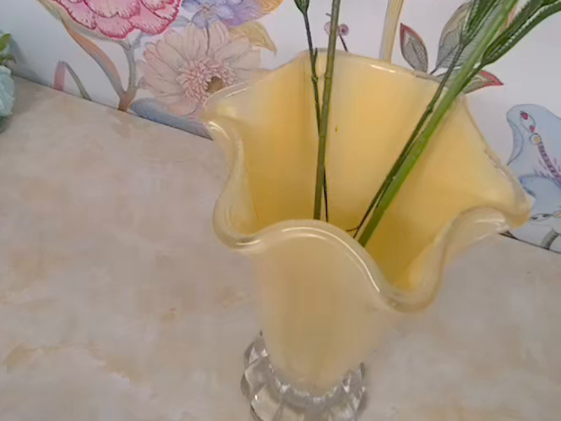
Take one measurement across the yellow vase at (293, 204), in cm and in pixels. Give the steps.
Physical size ≈ 11.9 cm
Edge pixels: (211, 134), (419, 310)
Size in pixels = √((419 − 211)² + (310 − 134)²) = 272 px
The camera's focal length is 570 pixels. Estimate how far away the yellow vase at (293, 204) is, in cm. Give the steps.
Depth = focal length × physical size ÷ size in pixels = 570 × 11.9 ÷ 272 = 24.9 cm
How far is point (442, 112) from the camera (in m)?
0.29
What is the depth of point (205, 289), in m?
0.47
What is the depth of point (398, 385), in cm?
42.2
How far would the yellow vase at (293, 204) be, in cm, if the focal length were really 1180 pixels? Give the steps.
Depth = focal length × physical size ÷ size in pixels = 1180 × 11.9 ÷ 272 = 51.6 cm
